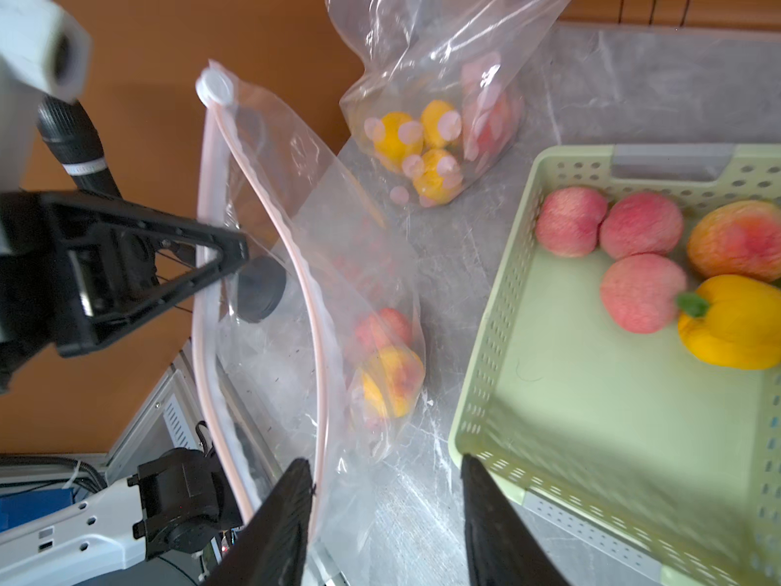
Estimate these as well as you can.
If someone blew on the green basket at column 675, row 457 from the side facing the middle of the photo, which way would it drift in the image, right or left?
Right
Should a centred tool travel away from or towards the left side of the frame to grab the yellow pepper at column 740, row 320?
Away from
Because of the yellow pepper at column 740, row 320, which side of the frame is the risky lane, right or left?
Right
